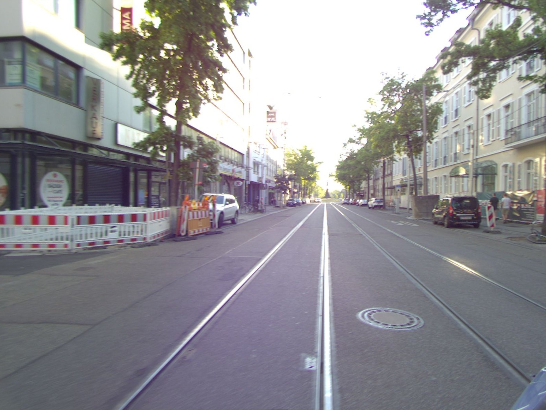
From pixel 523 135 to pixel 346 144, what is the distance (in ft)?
143

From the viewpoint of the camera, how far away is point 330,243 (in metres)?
10.9

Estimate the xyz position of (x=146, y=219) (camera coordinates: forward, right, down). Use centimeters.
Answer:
(1098, -405, 43)

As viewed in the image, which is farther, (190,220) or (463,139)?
(463,139)

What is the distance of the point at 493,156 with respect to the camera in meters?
25.4

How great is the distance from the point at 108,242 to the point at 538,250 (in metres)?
12.8

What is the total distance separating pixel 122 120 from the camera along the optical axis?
17418 millimetres

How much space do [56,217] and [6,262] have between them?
1735mm

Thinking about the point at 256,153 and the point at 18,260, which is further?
the point at 256,153

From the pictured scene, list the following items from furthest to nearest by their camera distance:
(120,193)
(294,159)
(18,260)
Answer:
1. (294,159)
2. (120,193)
3. (18,260)

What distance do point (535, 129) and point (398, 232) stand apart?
13.2m

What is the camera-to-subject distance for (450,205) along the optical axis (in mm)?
18915

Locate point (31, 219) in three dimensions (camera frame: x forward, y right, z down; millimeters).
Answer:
(9242, -6482, 372)

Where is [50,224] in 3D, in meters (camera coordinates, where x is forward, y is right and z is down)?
(9.33, -6.02, 0.50)

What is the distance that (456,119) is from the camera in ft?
107

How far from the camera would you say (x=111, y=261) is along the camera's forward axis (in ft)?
25.9

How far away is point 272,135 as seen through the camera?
71.3 m

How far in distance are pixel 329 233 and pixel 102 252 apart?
8.25m

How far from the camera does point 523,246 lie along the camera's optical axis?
10.8m

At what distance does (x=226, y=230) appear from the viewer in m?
15.7

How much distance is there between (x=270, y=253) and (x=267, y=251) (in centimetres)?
43

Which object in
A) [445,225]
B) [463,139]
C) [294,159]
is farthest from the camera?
[294,159]

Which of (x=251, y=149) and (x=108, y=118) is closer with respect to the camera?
(x=108, y=118)
